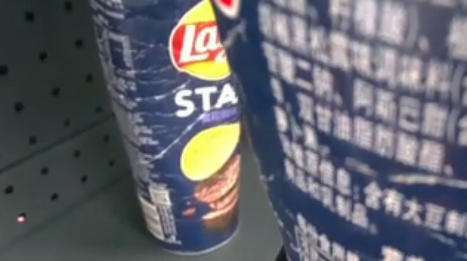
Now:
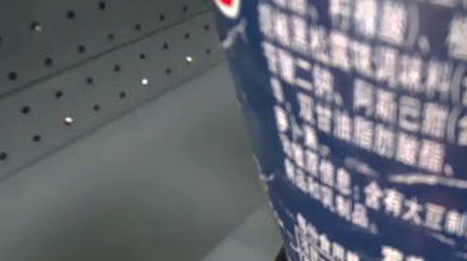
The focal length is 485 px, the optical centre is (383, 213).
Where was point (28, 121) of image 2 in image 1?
[47, 180]
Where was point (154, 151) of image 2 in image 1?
hidden
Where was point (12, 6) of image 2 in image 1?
[34, 74]
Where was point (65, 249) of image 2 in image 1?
out of view
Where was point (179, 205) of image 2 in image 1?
[194, 259]
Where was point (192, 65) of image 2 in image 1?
hidden
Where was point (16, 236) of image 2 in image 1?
out of view
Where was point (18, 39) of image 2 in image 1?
[39, 104]
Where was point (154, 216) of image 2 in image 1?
out of view
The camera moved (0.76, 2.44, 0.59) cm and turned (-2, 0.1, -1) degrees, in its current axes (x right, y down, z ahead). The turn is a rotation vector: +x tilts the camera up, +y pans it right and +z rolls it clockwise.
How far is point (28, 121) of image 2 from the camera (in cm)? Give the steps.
Same point in image 1: (47, 180)
Lens distortion: too large to triangulate
Estimated depth: about 32.9 cm
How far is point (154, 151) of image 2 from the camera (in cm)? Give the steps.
Same point in image 1: hidden, so can't triangulate
Estimated depth: about 37.5 cm
